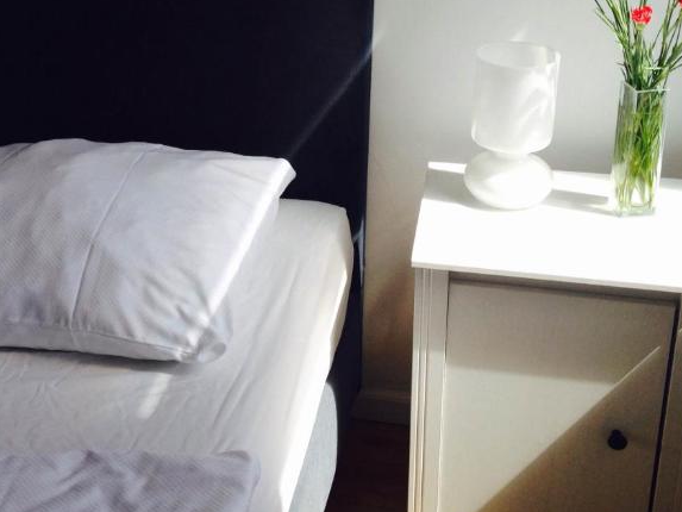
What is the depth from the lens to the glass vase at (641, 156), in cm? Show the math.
Edge pixels: (645, 90), (631, 214)
Physical size across the line of sight ≈ 18.7 cm
Size in pixels = √((645 - 631)² + (214 - 90)²) = 125 px
Focal length ≈ 1030 px
Depth = focal length · physical size / size in pixels = 1030 · 18.7 / 125 = 154.1 cm
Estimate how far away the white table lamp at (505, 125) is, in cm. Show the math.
Edge pixels: (517, 40), (505, 210)
Physical size across the line of sight ≈ 25.9 cm
Size in pixels = √((517 - 505)² + (210 - 40)²) = 170 px
Depth = focal length · physical size / size in pixels = 1030 · 25.9 / 170 = 156.9 cm
